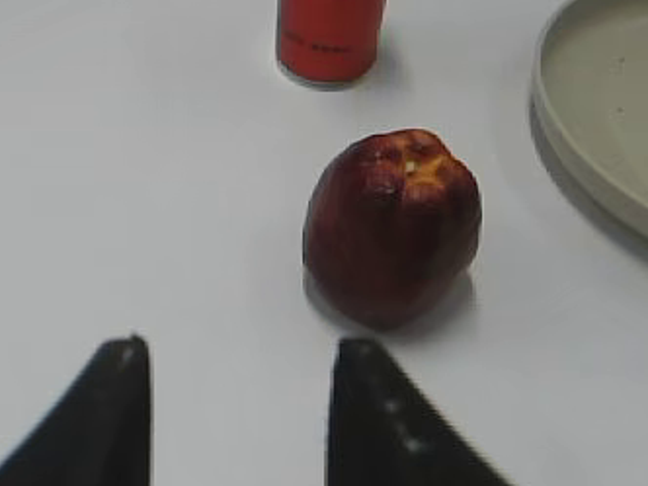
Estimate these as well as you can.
The dark red apple seen at <393, 229> appears at a camera distance of 347 millimeters.
From the viewpoint of this photo, the surface at <508, 266> is 418 millimeters away.
Of the two, the surface at <582, 131> and the surface at <621, 391>, the one nearest the camera is the surface at <621, 391>.
